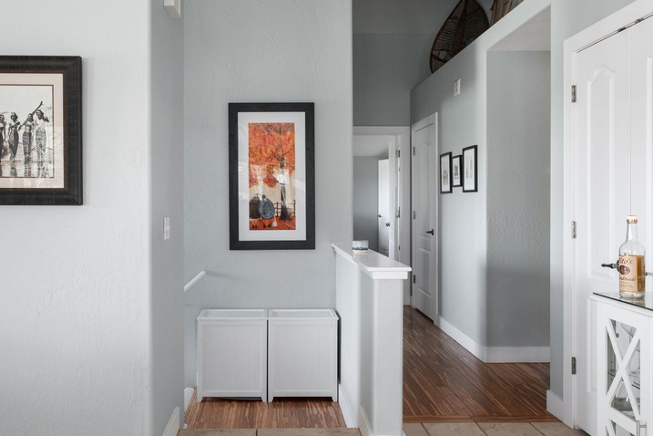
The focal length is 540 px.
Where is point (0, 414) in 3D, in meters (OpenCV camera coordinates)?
(-1.38, 0.83, 2.20)

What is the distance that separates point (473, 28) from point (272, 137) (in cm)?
267

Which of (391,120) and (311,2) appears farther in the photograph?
(391,120)

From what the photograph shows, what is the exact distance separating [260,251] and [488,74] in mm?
2213

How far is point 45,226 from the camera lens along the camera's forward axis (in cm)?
220

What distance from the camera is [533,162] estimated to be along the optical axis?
4.33 m

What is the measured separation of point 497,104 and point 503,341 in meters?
1.85

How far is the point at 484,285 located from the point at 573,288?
1351mm

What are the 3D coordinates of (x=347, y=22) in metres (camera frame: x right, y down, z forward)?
(0.15, -1.40, 3.85)

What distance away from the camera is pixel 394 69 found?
615 cm

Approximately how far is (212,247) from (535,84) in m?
2.76

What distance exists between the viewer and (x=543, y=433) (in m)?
2.93

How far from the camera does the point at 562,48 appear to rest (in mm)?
3089

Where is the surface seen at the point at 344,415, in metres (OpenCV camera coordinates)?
(0.11, 1.20, 3.32)

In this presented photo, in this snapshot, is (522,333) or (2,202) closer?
(2,202)

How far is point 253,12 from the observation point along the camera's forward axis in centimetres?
381

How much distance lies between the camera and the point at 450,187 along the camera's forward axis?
506 centimetres

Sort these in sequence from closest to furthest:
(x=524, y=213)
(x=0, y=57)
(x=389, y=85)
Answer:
(x=0, y=57) < (x=524, y=213) < (x=389, y=85)

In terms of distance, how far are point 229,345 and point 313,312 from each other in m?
0.63

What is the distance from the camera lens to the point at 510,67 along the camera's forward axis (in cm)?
421

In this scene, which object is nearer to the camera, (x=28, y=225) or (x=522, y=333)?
(x=28, y=225)

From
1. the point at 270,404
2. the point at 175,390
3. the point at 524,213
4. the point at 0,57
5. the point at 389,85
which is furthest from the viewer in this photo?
the point at 389,85

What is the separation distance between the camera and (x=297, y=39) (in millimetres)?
3828
